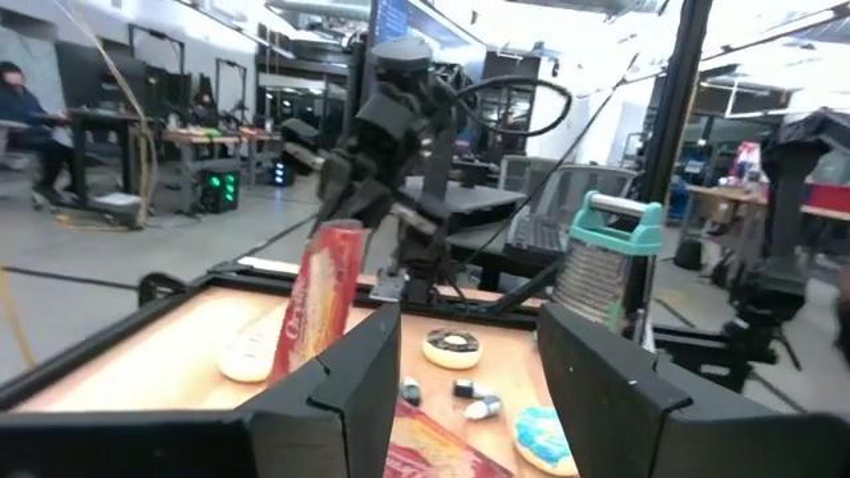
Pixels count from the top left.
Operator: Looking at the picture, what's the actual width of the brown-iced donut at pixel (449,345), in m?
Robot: 0.081 m or so.
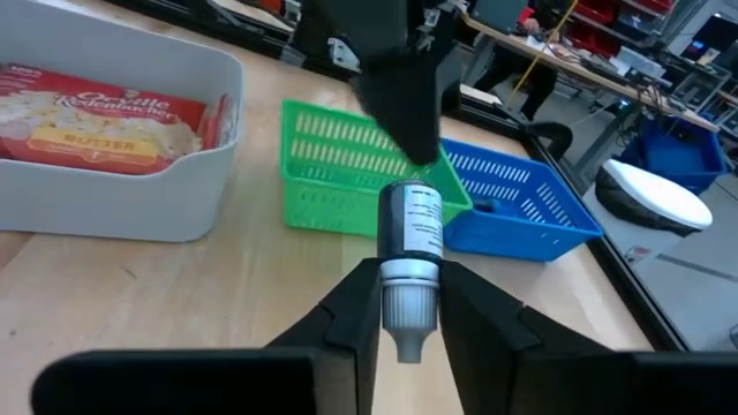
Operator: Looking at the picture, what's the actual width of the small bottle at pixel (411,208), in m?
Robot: 0.015 m or so.
